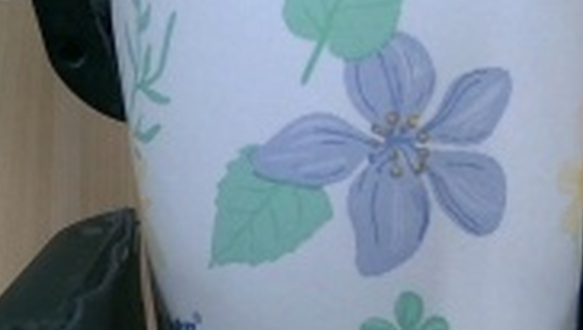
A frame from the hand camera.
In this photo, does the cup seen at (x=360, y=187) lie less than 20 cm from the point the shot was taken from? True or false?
true
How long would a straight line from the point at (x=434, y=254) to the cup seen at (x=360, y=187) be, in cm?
Looks like 1.0 cm.
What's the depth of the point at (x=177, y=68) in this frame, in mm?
72 mm, roughly.
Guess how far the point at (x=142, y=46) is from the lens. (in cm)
Roughly 7.5 cm from the viewpoint.
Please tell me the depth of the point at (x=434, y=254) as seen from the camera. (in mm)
70 mm or so.
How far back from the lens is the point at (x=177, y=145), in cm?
7.4 cm or so.
